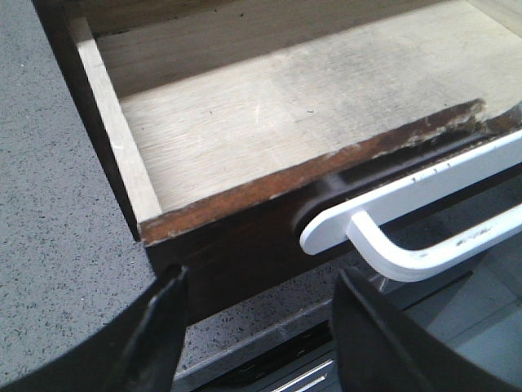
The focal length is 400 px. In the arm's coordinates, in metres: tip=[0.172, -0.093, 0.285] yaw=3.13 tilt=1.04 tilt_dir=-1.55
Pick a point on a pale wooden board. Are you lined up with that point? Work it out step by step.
Pale wooden board: at (223, 112)
Where the gripper would land, going straight down: (261, 363)
Offset right in the image ≈ -0.028 m
Offset up in the image ≈ 0.155 m
Image right, in the arm's axes = (cos(yaw), sin(yaw)) = (cos(3.13), sin(3.13)) = (-1.000, 0.012)
Image up, in the arm's axes = (-sin(yaw), cos(yaw)) = (-0.012, -1.000)
Move = offset right × image right + offset up × image up = -0.028 × (-1.000, 0.012) + 0.155 × (-0.012, -1.000) = (0.026, -0.155) m
Target = tip + move = (0.172, -0.093) + (0.026, -0.155) = (0.198, -0.248) m
Length of the move = √(0.026² + (-0.155)²) = 0.157 m
Lined up (within 0.02 m)? 0.157 ≥ 0.02, so no
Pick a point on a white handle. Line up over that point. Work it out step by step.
White handle: at (401, 265)
Where the gripper would land, going straight down: (261, 363)
Offset right in the image ≈ 0.051 m
Offset up in the image ≈ 0.022 m
Image right, in the arm's axes = (cos(yaw), sin(yaw)) = (cos(3.13), sin(3.13)) = (-1.000, 0.012)
Image up, in the arm's axes = (-sin(yaw), cos(yaw)) = (-0.012, -1.000)
Move = offset right × image right + offset up × image up = 0.051 × (-1.000, 0.012) + 0.022 × (-0.012, -1.000) = (-0.051, -0.021) m
Target = tip + move = (0.172, -0.093) + (-0.051, -0.021) = (0.121, -0.114) m
Length of the move = √((-0.051)² + (-0.021)²) = 0.055 m
Lined up before moving (within 0.02 m)? 0.055 ≥ 0.02, so no
